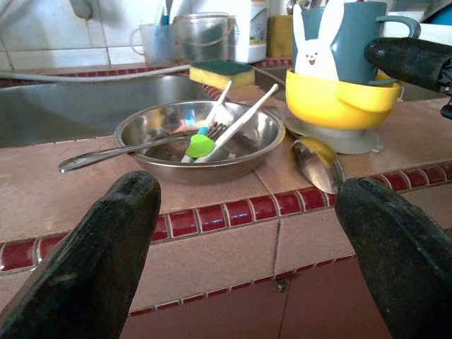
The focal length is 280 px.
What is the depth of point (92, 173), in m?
0.241
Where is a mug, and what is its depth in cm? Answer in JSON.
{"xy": [361, 26], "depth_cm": 22.7}
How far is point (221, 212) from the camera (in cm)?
20.2
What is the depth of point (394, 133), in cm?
30.8
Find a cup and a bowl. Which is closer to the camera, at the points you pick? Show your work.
Cup: pixel (157, 40), depth: about 58.1 cm
Bowl: pixel (323, 102), depth: about 24.8 cm
Comparison: 24.8 < 58.1
Closer: bowl
